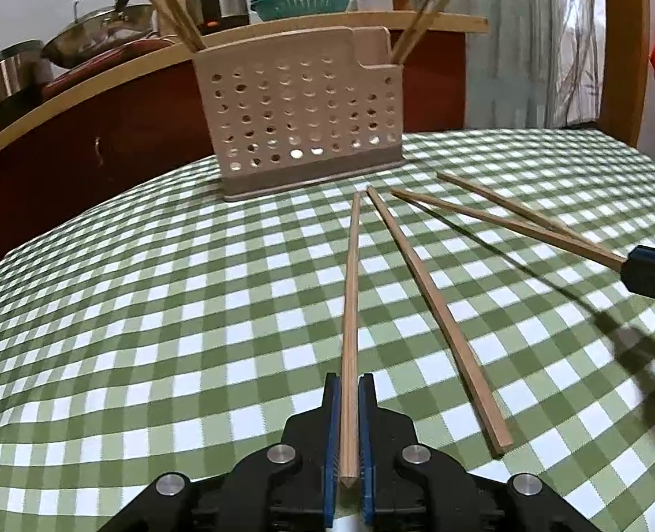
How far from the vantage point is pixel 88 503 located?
107 millimetres

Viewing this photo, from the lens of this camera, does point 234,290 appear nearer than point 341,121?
Yes

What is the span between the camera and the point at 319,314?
190 millimetres

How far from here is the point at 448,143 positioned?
40.2 cm

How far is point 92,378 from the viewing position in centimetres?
16.6

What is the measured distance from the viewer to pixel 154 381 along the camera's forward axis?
0.535 feet

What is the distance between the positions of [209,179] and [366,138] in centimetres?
18.5

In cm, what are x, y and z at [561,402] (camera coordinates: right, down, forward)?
(10.3, 5.9, 12.4)

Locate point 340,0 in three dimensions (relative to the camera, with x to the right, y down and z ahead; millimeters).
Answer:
(22, -717, 759)

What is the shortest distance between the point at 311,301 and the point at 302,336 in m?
0.03

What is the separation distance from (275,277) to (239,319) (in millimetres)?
40

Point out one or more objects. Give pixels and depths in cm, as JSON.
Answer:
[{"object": "green checked tablecloth", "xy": [120, 341], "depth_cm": 19.1}, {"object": "beige perforated utensil holder", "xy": [302, 110], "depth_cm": 29.1}, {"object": "loose chopstick", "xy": [437, 312], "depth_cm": 17.4}]

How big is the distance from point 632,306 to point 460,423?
143 millimetres

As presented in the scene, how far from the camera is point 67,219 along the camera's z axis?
652mm

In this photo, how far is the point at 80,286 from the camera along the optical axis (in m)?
0.25

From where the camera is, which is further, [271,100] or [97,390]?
[271,100]

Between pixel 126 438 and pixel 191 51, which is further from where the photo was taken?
pixel 191 51

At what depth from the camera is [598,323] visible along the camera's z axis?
0.505ft
